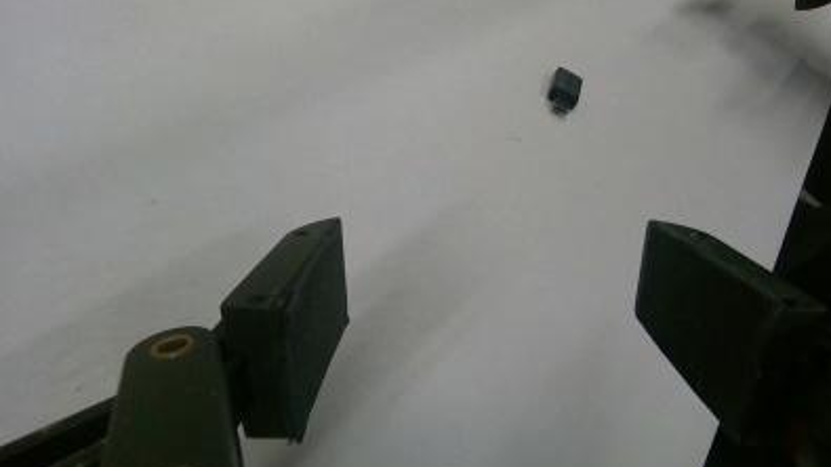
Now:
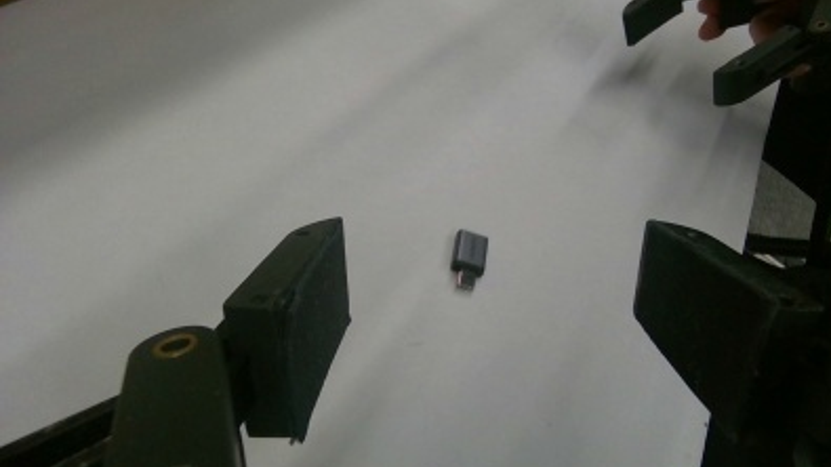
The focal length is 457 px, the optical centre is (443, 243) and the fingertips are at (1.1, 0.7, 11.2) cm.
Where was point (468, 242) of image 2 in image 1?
[566, 77]
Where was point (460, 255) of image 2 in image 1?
[559, 84]
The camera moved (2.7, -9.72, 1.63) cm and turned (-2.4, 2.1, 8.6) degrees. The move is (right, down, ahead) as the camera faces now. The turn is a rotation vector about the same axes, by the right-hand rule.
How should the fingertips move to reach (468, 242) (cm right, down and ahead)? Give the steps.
Match in image 1: (566, 77)
Lens distortion: small
Without the rotation = (566, 77) rotated by (2.4, -2.1, -8.6) degrees = (522, 41)
Shift in y = 41 - 242 = -201 px
Pixels from centre = 41 - 243 = -202 px
Depth = (focal length * move down - pixels from centre * move ahead) / shift = (457 * (-9.72) - (-202) * 1.63) / (-201) = (-4442.04 - (-329.26)) / (-201) = -4112.78 / (-201) = 20.5 cm
Right of the camera = (x - centre x) * depth / focal length = (468 - 443) * 20.5 / 457 = 1.1 cm
Down from the camera = (y - centre y) * depth / focal length = (242 - 243) * 20.5 / 457 = 0.0 cm
From the fingertips = (right, down, depth) - fingertips = (1.1, 0.0, 20.5) - (1.1, 0.7, 11.2) = (0.0, -0.7, 9.3) cm
Between the fingers? no
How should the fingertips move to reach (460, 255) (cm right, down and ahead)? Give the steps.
Match in image 1: (559, 84)
Lens distortion: small
Without the rotation = (559, 84) rotated by (2.4, -2.1, -8.6) degrees = (516, 49)
Shift in y = 49 - 255 = -206 px
Pixels from centre = 49 - 243 = -194 px
Depth = (focal length * move down - pixels from centre * move ahead) / shift = (457 * (-9.72) - (-194) * 1.63) / (-206) = (-4442.04 - (-316.22)) / (-206) = -4125.82 / (-206) = 20.0 cm
Right of the camera = (x - centre x) * depth / focal length = (460 - 443) * 20.0 / 457 = 0.7 cm
Down from the camera = (y - centre y) * depth / focal length = (255 - 243) * 20.0 / 457 = 0.5 cm
From the fingertips = (right, down, depth) - fingertips = (0.7, 0.5, 20.0) - (1.1, 0.7, 11.2) = (-0.4, -0.2, 8.8) cm
Between the fingers? no
